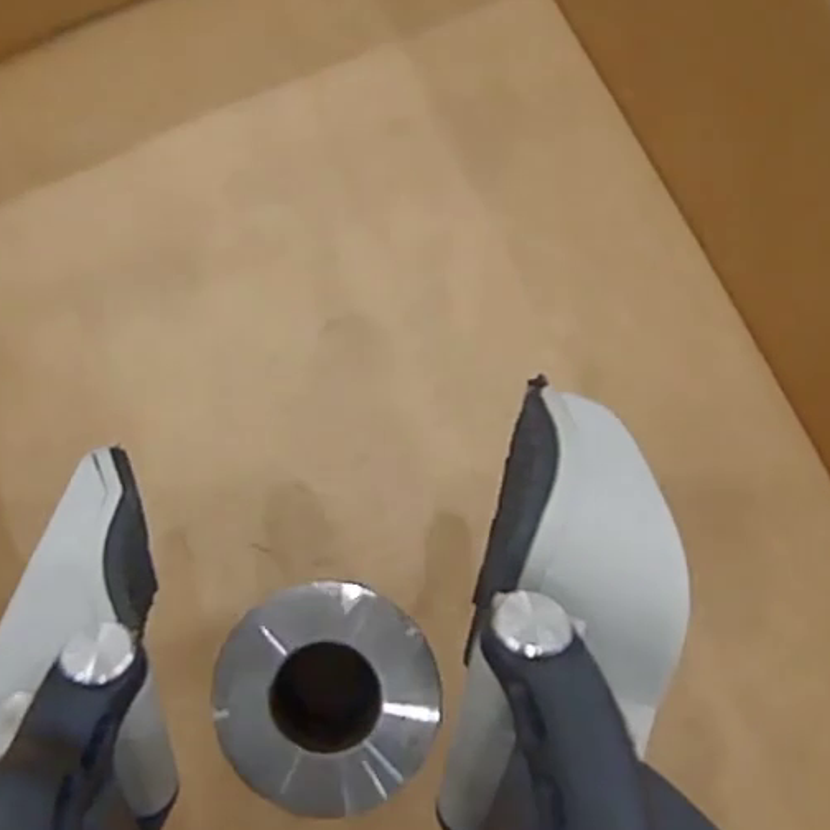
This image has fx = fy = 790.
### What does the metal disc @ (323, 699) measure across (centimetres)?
4 cm

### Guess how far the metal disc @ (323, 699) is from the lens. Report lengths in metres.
0.13 m

